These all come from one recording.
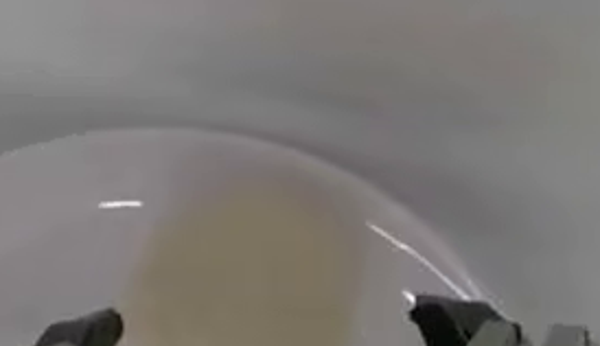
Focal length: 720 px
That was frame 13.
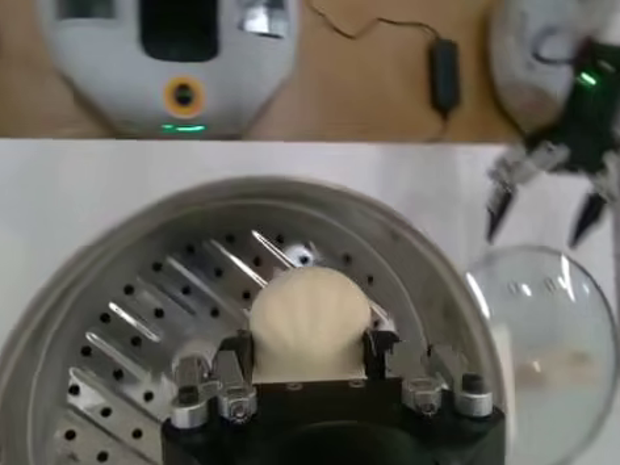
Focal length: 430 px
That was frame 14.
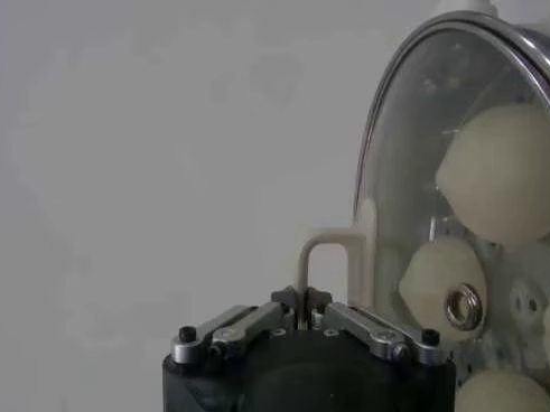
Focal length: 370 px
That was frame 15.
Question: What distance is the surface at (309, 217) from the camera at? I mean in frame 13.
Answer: 11.0 inches

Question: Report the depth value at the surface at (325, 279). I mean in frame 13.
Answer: 11.1 inches

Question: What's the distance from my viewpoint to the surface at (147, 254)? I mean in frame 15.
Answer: 21.8 inches

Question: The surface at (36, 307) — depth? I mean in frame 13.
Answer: 10.3 inches

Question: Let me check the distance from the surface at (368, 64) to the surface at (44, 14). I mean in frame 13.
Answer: 5.3 inches

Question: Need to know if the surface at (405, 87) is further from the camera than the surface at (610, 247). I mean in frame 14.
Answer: yes

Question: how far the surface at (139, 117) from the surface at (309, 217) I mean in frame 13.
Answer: 3.1 inches

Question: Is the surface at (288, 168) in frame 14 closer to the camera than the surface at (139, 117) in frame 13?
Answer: no

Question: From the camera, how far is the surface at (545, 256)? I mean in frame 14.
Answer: 22.0 inches

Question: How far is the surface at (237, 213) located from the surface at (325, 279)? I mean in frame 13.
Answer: 1.7 inches

